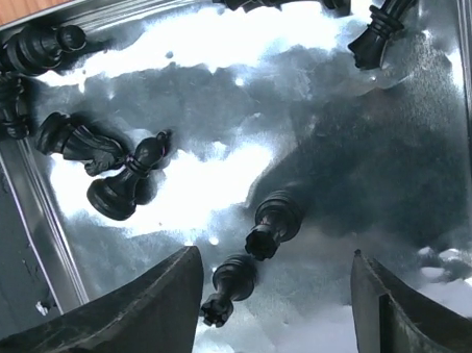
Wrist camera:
The sideways correction needed to align the end effector with the tray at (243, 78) is 1.2 cm left.
The fingertips would draw level with the tray after a forward move of 5.3 cm.
